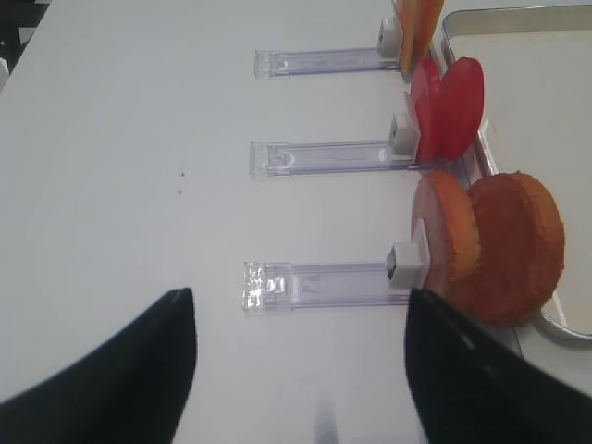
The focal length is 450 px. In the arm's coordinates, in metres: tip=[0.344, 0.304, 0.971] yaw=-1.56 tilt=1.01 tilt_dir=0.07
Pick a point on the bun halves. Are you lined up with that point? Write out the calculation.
Bun halves: pixel (505, 246)
Spot straight below the gripper: (326, 438)
Offset right in the picture ≈ 0.116 m
Offset up in the picture ≈ 0.094 m
Picture right, in the arm's axes = (cos(yaw), sin(yaw)) = (cos(-1.56), sin(-1.56)) = (0.011, -1.000)
Picture up, in the arm's axes = (-sin(yaw), cos(yaw)) = (1.000, 0.011)
Move = offset right * picture right + offset up * picture up = 0.116 * (0.011, -1.000) + 0.094 * (1.000, 0.011) = (0.095, -0.115) m
Target = tip + move = (0.344, 0.304) + (0.095, -0.115) = (0.439, 0.189) m
Distance to move = sqrt(0.095^2 + (-0.115)^2) = 0.149 m
Lined up (within 0.02 m)? 0.149 >= 0.02, so no
